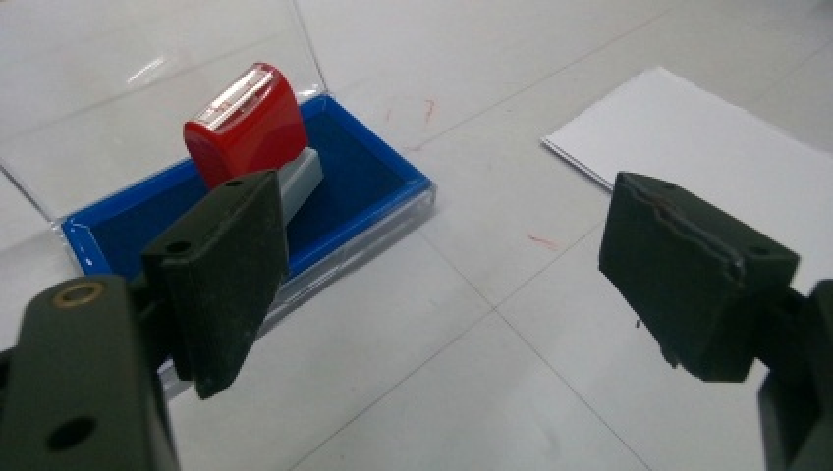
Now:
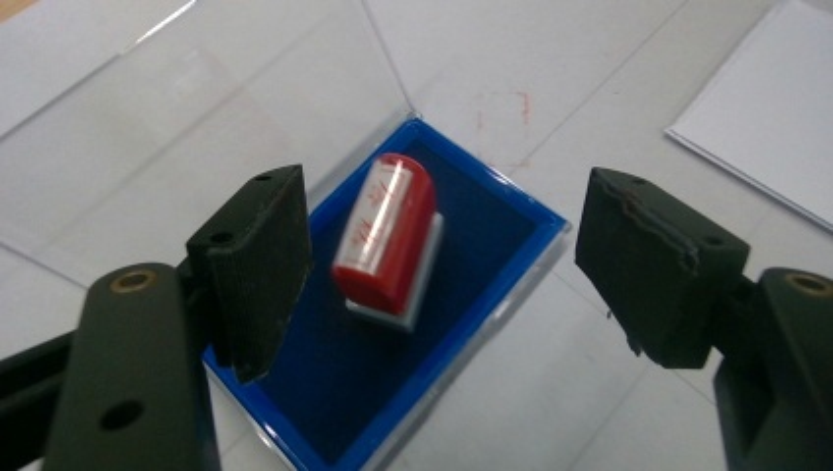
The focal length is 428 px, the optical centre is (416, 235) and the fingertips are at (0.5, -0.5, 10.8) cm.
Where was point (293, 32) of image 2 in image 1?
[254, 36]
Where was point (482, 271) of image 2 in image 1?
[346, 210]
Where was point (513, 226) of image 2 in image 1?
[385, 180]
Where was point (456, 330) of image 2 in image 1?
[307, 249]
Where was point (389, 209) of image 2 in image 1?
[242, 92]
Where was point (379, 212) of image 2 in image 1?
[229, 89]
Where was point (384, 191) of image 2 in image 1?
[240, 78]
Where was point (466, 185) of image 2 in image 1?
[357, 149]
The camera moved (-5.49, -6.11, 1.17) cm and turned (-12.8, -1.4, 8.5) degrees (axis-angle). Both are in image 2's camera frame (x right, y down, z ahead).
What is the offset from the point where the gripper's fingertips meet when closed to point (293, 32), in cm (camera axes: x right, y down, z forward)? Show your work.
Match in image 1: (254, 36)
Lens distortion: small
With the camera's turn undone = (254, 36) rotated by (12.8, 1.4, -8.5) degrees = (206, -62)
Disparity in y = -62 - 32 = -94 px
Pixels from centre = -62 - 235 = -297 px
Depth = (focal length × move down - pixels from centre × move ahead) / disparity = (428 × (-6.11) - (-297) × 1.17) / (-94) = (-2615.08 - (-347.49)) / (-94) = -2267.59 / (-94) = 24.1 cm
Right of the camera ≈ -7.0 cm
Down from the camera ≈ -11.6 cm
From the fingertips = (right, down, depth) - fingertips = (-7.0, -11.6, 24.1) - (0.5, -0.5, 10.8) = (-7.5, -11.1, 13.3) cm
Would closing now pinch that exact spot? no
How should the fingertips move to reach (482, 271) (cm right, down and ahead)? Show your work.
Match in image 1: (346, 210)
Lens distortion: small
With the camera's turn undone = (346, 210) rotated by (12.8, 1.4, -8.5) degrees = (344, 122)
Disparity in y = 122 - 271 = -149 px
Pixels from centre = 122 - 235 = -113 px
Depth = (focal length × move down - pixels from centre × move ahead) / disparity = (428 × (-6.11) - (-113) × 1.17) / (-149) = (-2615.08 - (-132.21)) / (-149) = -2482.87 / (-149) = 16.7 cm
Right of the camera = (x - centre x) × depth / focal length = (482 - 416) × 16.7 / 428 = 2.6 cm
Down from the camera = (y - centre y) × depth / focal length = (271 - 235) × 16.7 / 428 = 1.4 cm
From the fingertips = (right, down, depth) - fingertips = (2.6, 1.4, 16.7) - (0.5, -0.5, 10.8) = (2.1, 1.9, 5.9) cm
Would closing now pinch that exact spot? no
